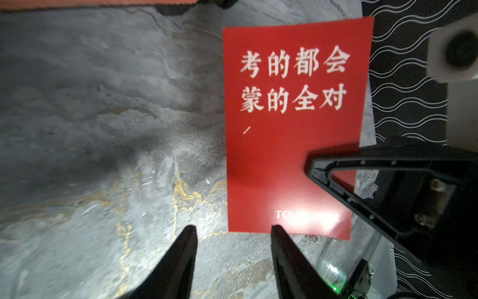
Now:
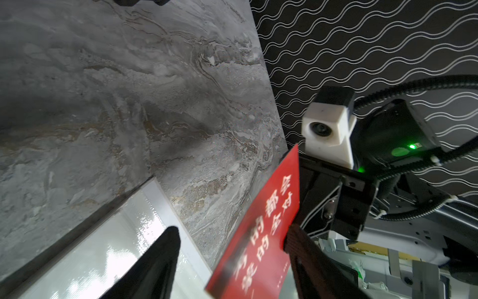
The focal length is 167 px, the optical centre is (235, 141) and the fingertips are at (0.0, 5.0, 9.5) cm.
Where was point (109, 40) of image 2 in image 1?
[142, 69]
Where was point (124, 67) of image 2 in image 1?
[157, 106]
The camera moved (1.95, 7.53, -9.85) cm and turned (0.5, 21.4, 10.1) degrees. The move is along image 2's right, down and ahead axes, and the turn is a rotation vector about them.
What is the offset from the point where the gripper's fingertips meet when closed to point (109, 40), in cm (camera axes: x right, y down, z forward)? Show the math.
Match in image 1: (142, 69)
Lens distortion: small
Corrected for the turn = (142, 69) rotated by (-0.5, -21.4, -10.1) degrees = (15, 74)
Parallax in x = 15 - 109 = -94 px
Pixels from centre = 15 - 235 = -220 px
Depth = (focal length × move right - pixels from centre × move ahead) / parallax = (167 × 1.95 - (-220) × (-9.85)) / (-94) = (325.65 - 2167) / (-94) = -1841.35 / (-94) = 19.6 cm
Right of the camera ≈ -14.8 cm
Down from the camera ≈ -11.1 cm
From the fingertips = (right, down, depth) - fingertips = (-14.8, -11.1, 19.6) - (0.0, 5.0, 9.5) = (-14.8, -16.1, 10.1) cm
Is that point where the fingertips would close? no
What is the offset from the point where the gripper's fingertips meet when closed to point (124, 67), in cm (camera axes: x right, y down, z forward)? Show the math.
Match in image 1: (157, 106)
Lens distortion: small
Corrected for the turn = (157, 106) rotated by (-0.5, -21.4, -10.1) degrees = (53, 122)
Parallax in x = 53 - 124 = -71 px
Pixels from centre = 53 - 235 = -182 px
Depth = (focal length × move right - pixels from centre × move ahead) / parallax = (167 × 1.95 - (-182) × (-9.85)) / (-71) = (325.65 - 1792.7) / (-71) = -1467.05 / (-71) = 20.7 cm
Right of the camera ≈ -13.8 cm
Down from the camera ≈ -8.5 cm
From the fingertips = (right, down, depth) - fingertips = (-13.8, -8.5, 20.7) - (0.0, 5.0, 9.5) = (-13.8, -13.5, 11.2) cm
Is that point where the fingertips would close? no
